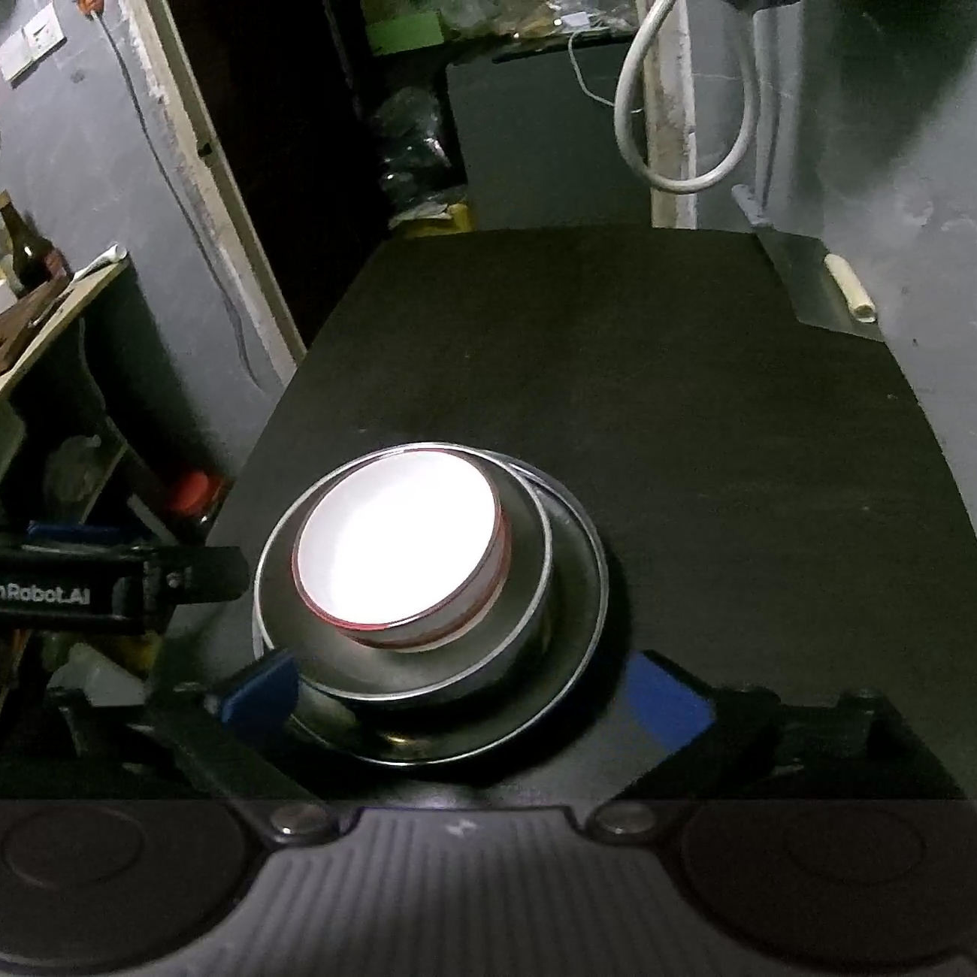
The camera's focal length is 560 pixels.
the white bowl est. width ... 3.4 in.
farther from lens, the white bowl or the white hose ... The white hose.
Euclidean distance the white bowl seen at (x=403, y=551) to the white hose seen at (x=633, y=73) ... 23.1 in.
